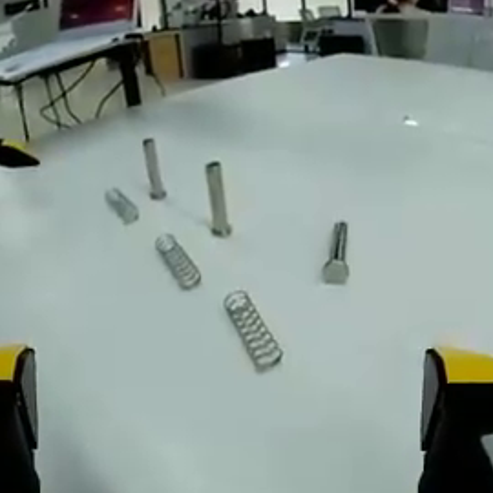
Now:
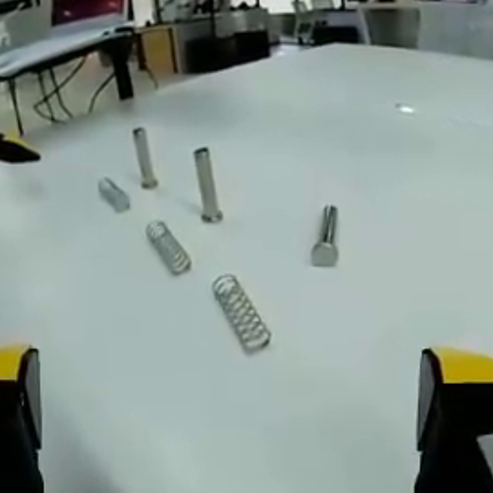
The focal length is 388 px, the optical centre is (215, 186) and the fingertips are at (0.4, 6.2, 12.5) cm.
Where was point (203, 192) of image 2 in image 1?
[213, 206]
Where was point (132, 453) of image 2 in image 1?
[136, 464]
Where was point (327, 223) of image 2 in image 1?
[338, 240]
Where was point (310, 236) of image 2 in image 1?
[320, 252]
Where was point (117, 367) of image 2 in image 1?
[124, 380]
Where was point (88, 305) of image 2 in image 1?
[95, 316]
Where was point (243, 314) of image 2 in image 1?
[255, 331]
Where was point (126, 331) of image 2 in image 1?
[134, 344]
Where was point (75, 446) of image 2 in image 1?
[77, 454]
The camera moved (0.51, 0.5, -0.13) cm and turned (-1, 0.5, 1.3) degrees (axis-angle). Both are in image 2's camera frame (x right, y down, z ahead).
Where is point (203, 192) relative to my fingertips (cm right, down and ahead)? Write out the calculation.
Same point in image 1: (213, 206)
Lens distortion: small
With the camera's turn undone = (213, 206) rotated by (1, -0.5, -1.3) degrees = (210, 199)
Disparity in x = 210 - 203 = 7 px, too small to triangulate
Depth by eye ≈ 29.6 cm
Right of the camera = (x - centre x) · depth / focal length = (203 - 215) · 29.6 / 388 = -0.9 cm
Down from the camera = (y - centre y) · depth / focal length = (192 - 186) · 29.6 / 388 = 0.5 cm
From the fingertips = (right, down, depth) - fingertips = (-0.9, 0.5, 29.6) - (0.4, 6.2, 12.5) = (-1.3, -5.7, 17.1) cm
Would the fingertips close on that exact spot? no
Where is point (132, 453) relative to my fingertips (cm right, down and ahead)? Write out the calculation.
Same point in image 1: (136, 464)
Lens distortion: too large to triangulate
Depth by eye ≈ 13.5 cm
Right of the camera ≈ -3.6 cm
Down from the camera ≈ 11.6 cm
From the fingertips = (right, down, depth) - fingertips = (-3.6, 11.6, 13.5) - (0.4, 6.2, 12.5) = (-4.0, 5.4, 1.0) cm
Would the fingertips close on that exact spot? no
